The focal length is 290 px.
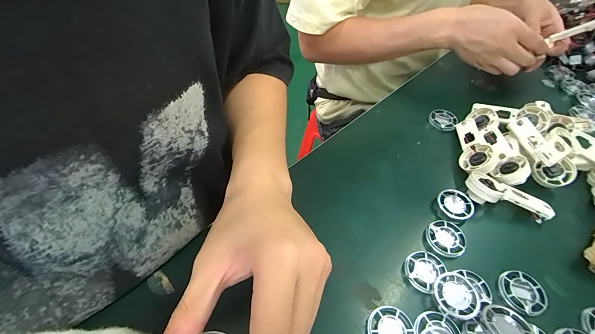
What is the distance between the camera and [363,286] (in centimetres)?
28.0

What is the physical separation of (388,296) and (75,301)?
26.2cm

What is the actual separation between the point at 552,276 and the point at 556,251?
3.3 centimetres

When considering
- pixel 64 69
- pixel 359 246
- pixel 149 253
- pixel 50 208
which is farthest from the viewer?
pixel 359 246

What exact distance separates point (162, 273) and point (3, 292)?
4.30 inches

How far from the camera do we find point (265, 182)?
22.6cm

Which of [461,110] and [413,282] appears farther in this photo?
[461,110]

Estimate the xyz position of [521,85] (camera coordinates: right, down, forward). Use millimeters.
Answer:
(391, -143, 512)

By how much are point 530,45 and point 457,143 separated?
0.177 metres

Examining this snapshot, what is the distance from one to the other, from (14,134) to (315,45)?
0.457 metres

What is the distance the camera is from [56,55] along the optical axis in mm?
143

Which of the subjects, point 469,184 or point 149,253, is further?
point 469,184

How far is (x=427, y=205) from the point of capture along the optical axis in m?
0.342

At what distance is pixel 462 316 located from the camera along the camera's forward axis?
25.1cm

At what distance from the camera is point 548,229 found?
33.1 cm

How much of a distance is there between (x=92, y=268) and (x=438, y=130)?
428mm

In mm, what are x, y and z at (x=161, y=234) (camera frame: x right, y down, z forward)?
(-119, 59, 257)

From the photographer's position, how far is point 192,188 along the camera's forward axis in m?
0.286

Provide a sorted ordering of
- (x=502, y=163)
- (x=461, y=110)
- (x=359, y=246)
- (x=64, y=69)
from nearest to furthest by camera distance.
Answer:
(x=64, y=69) < (x=359, y=246) < (x=502, y=163) < (x=461, y=110)

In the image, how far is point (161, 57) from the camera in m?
0.187

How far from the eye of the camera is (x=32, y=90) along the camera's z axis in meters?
0.142

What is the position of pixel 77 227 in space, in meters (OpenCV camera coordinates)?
(-0.147, 0.040, 0.197)
